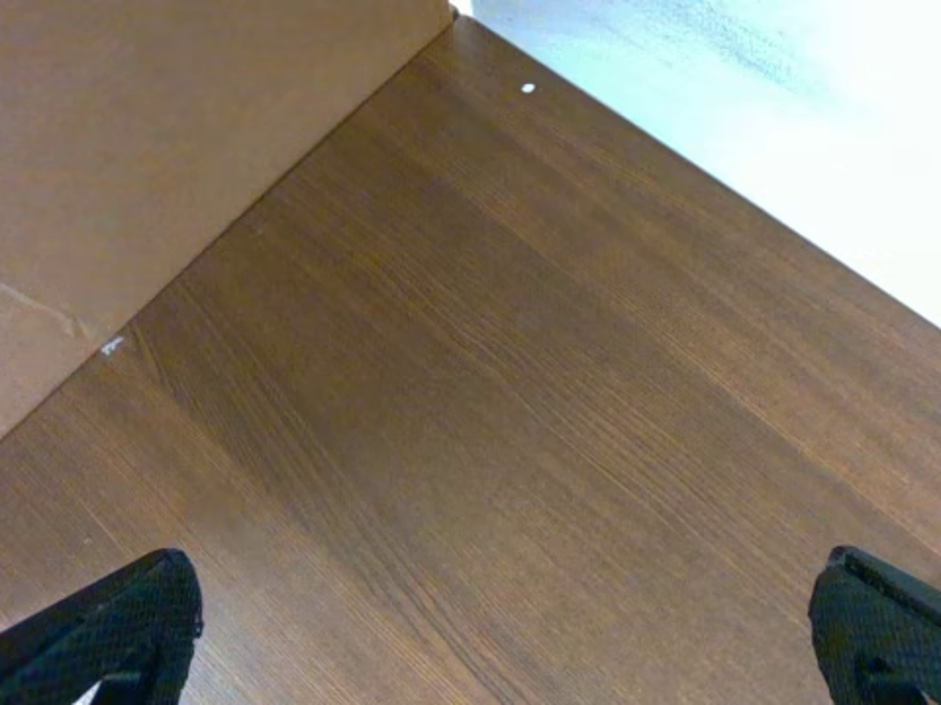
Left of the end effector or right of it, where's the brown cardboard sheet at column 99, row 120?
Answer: left
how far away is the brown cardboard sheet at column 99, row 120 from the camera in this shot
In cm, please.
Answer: 39.2
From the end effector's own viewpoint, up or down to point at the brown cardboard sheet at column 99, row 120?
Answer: up
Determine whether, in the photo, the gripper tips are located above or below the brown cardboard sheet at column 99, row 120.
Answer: below
